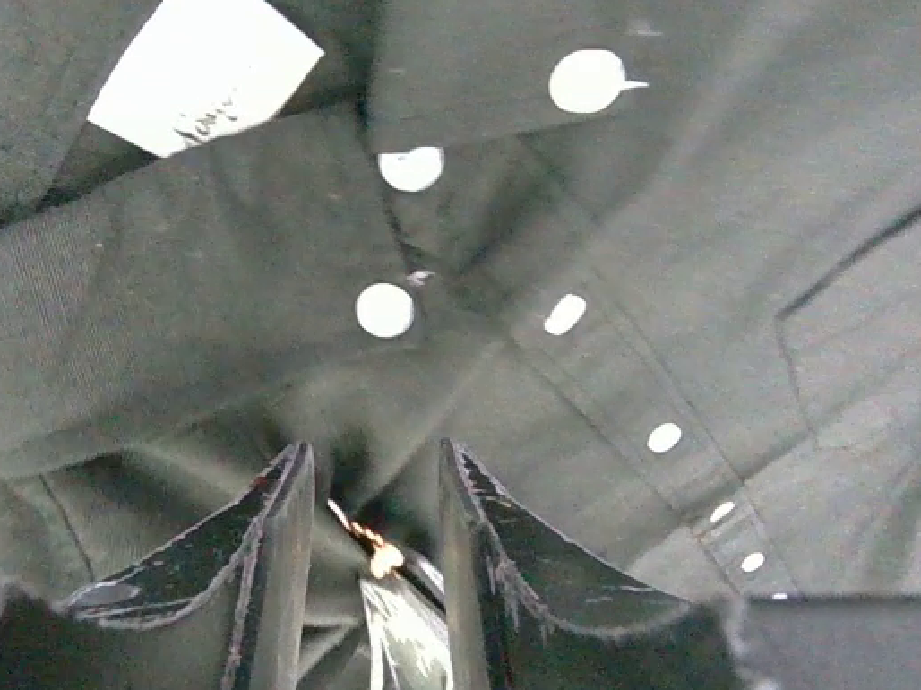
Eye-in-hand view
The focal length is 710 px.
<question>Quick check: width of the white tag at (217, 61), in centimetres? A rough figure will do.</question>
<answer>2</answer>
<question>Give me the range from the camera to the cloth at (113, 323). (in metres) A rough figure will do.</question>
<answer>0.13</answer>
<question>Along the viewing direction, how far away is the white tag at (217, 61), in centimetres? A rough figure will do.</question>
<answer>11</answer>
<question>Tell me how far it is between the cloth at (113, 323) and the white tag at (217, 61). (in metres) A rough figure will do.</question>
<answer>0.05</answer>
